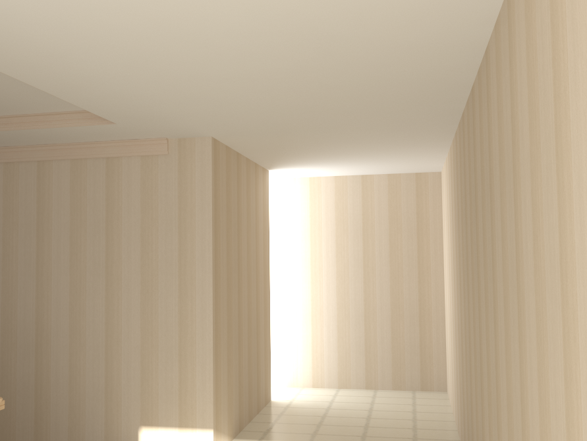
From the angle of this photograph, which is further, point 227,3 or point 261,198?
point 261,198

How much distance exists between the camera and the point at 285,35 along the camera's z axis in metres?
2.53

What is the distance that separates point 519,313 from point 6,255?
430 centimetres

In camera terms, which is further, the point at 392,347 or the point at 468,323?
the point at 392,347

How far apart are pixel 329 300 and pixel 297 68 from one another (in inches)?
169

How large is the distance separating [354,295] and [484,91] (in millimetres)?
4287

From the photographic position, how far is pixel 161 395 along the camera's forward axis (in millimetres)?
4570

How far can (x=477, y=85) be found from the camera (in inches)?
122

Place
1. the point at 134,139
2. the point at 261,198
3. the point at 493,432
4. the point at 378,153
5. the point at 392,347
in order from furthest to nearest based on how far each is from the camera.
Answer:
1. the point at 392,347
2. the point at 261,198
3. the point at 378,153
4. the point at 134,139
5. the point at 493,432

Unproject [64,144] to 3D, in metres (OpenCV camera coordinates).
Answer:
(-1.88, -0.63, 4.81)

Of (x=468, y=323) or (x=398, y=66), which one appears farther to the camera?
(x=468, y=323)

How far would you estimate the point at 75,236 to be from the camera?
4794mm

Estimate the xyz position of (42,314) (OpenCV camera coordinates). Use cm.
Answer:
(-206, 77, 481)

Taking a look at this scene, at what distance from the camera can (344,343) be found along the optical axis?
6.82 m

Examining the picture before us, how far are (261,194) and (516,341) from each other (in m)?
4.25

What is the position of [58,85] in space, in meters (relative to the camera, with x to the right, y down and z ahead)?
(-1.29, -0.74, 3.22)

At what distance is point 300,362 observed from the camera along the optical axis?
22.6 feet

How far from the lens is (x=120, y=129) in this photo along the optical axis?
14.2 ft

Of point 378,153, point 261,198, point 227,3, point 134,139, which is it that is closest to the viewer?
point 227,3

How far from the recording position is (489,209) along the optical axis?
8.94ft

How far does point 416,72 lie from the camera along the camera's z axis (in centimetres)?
307

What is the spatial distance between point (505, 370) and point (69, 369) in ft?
11.9

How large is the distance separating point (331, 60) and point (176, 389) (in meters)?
2.90
